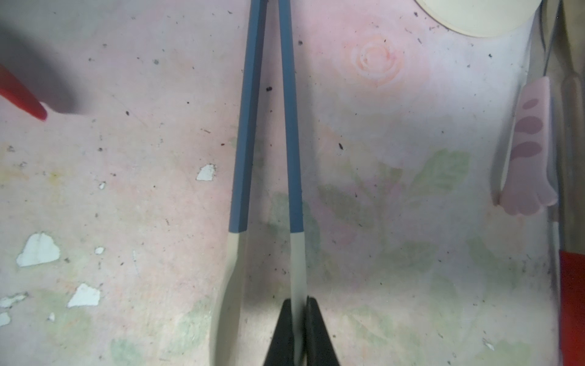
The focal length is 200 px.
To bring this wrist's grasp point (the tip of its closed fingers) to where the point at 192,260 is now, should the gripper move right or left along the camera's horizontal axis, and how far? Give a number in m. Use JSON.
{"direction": "left", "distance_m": 0.065}

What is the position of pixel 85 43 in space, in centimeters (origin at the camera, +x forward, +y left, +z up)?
(12.8, 13.2, 8.5)

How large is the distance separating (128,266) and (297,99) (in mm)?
146

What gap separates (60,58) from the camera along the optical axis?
12.6 cm

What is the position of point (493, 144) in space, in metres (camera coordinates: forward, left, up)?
(0.163, -0.157, 0.034)

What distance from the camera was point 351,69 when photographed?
15.1cm

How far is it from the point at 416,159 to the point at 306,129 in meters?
0.085

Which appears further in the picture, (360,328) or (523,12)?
(523,12)

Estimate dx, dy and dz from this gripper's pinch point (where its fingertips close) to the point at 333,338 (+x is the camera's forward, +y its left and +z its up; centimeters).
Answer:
(4.2, -2.5, -4.1)

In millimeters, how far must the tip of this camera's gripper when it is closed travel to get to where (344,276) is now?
56

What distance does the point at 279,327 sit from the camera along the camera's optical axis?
2.96 inches

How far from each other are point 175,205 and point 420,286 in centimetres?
17.5

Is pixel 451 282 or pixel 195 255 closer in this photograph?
pixel 195 255

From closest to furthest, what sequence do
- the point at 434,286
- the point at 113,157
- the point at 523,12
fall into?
the point at 113,157 → the point at 434,286 → the point at 523,12

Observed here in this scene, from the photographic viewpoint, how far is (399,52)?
15.7 centimetres

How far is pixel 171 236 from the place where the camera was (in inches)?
5.04

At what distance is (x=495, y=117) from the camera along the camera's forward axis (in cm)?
16.4

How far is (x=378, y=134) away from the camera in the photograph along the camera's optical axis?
0.150m

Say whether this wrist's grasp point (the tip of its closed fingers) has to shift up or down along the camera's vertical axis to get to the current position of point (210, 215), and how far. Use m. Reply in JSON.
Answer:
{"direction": "up", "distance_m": 0.035}

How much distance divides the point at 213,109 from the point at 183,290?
0.109 meters

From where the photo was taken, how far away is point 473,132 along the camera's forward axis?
161mm

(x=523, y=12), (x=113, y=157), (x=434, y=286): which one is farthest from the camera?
(x=523, y=12)

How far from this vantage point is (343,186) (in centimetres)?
14.4

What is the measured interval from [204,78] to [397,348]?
21.6cm

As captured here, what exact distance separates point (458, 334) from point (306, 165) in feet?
0.519

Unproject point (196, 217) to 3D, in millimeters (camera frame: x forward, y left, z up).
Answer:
(130, 63, -16)
